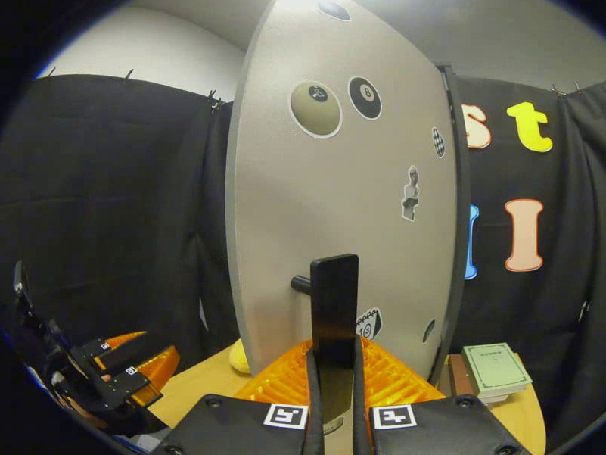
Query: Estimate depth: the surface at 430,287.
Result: 10.6 inches.
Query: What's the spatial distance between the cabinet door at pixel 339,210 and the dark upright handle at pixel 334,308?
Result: 3.2 inches.
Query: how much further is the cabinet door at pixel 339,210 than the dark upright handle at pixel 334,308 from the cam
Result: 2.1 inches.
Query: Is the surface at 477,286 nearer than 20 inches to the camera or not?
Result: No.
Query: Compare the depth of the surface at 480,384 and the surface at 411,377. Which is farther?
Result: The surface at 480,384.
